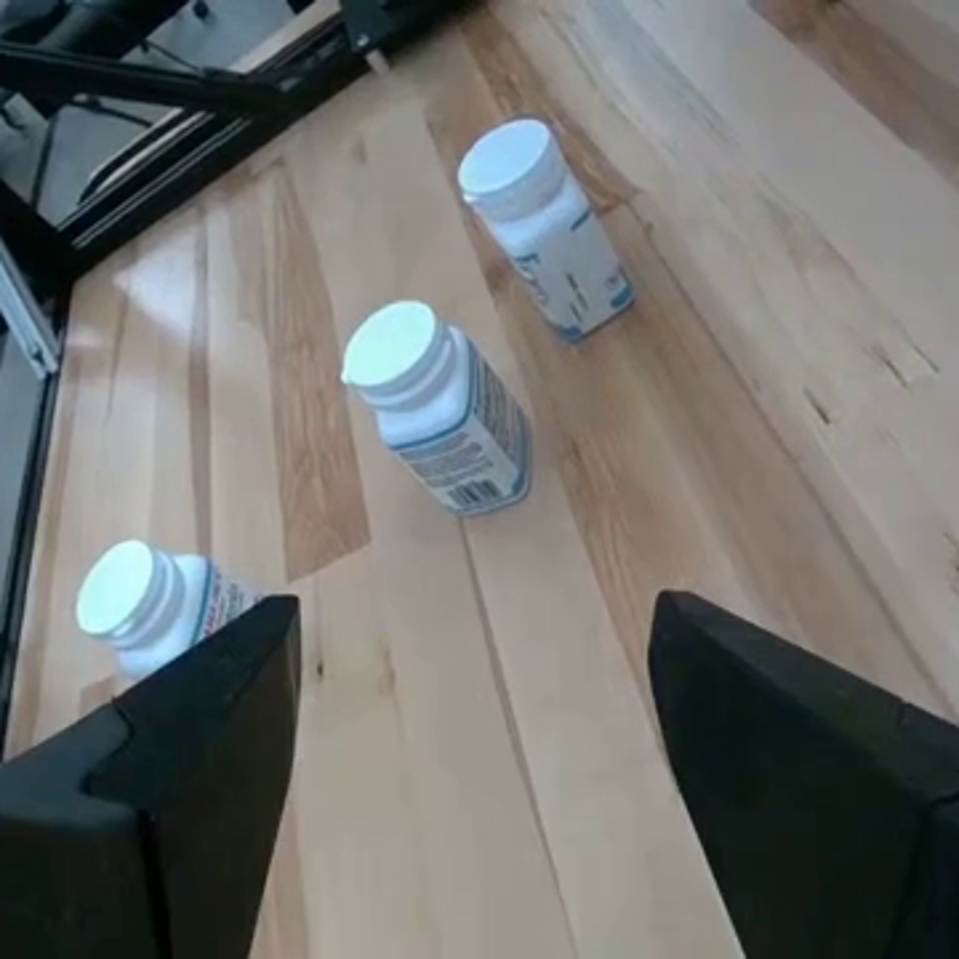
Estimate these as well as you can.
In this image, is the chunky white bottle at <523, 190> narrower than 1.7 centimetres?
no

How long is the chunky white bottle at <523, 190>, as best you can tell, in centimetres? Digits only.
9.3

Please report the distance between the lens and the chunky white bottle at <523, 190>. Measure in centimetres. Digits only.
33.0

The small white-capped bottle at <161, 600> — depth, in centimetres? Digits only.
32.6

